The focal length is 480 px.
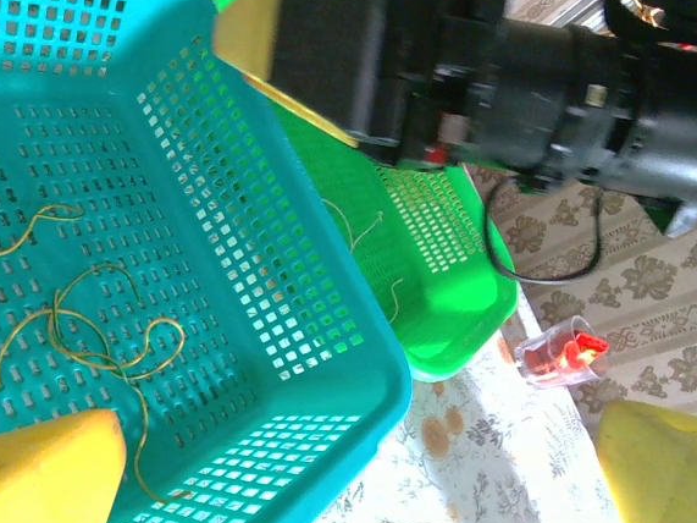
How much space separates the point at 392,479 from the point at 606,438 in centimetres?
35.1

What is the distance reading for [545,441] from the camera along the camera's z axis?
1.983 feet

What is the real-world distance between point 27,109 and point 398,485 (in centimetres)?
40.6

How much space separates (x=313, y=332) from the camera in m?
0.34

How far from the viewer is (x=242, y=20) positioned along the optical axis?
160 mm

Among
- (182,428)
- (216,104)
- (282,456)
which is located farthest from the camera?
(216,104)

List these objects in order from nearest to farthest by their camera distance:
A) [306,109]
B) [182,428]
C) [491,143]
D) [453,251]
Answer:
[306,109]
[491,143]
[182,428]
[453,251]

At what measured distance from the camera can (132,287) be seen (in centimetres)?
31.9

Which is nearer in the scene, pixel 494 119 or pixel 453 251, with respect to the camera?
pixel 494 119

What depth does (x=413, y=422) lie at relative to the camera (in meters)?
0.46

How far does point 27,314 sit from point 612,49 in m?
0.32

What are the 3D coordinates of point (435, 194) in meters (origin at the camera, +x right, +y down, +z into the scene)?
(0.100, -0.077, 0.546)

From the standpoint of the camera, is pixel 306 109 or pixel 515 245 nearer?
pixel 306 109

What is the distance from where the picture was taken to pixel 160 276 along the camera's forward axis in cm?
33.6

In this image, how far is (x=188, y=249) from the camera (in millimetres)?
361

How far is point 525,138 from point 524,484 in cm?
48.6

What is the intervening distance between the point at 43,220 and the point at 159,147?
0.11 metres

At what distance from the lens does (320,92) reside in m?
0.15

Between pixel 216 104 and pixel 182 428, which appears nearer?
pixel 182 428

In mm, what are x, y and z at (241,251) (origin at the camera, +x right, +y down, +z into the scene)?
(-80, -8, 354)

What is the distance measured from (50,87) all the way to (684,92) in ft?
1.24

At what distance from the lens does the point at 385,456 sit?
413 mm

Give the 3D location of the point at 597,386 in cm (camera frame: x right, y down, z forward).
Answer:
(39.3, 19.7, 74.6)
